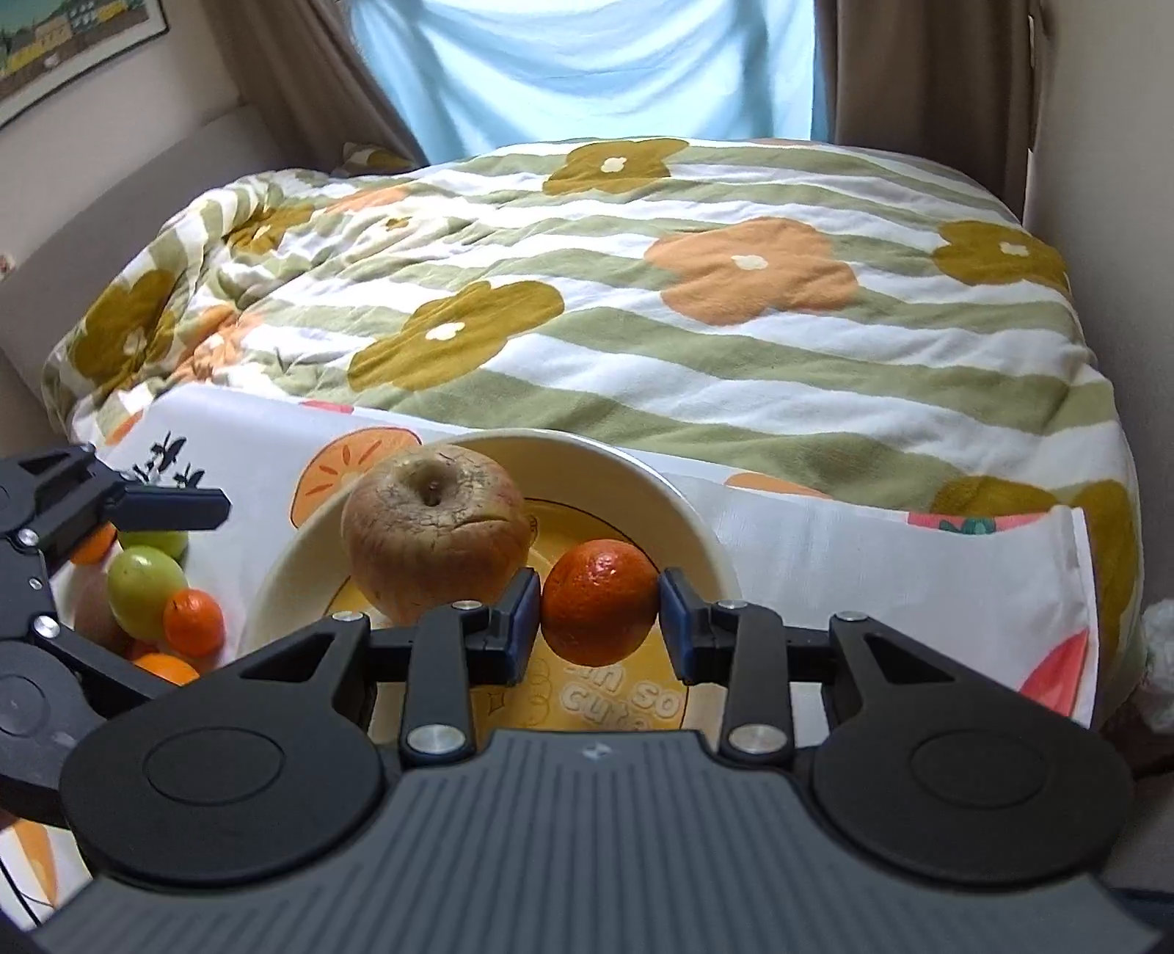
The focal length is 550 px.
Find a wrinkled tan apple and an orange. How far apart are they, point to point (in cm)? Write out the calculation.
Wrinkled tan apple: at (434, 525), depth ≈ 17.3 cm
Orange: at (601, 597), depth ≈ 13.3 cm
Difference in the image plane ≈ 5.6 cm
Depth difference = 17.3 − 13.3 = 4.0 cm
Total distance = √(difference in the image plane² + depth difference²) = √(5.6² + 4.0²) = 6.9 cm
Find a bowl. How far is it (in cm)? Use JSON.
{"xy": [585, 488], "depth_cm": 23.0}
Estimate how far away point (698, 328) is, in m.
0.61
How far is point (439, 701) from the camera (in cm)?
6.6
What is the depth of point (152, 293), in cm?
81.9
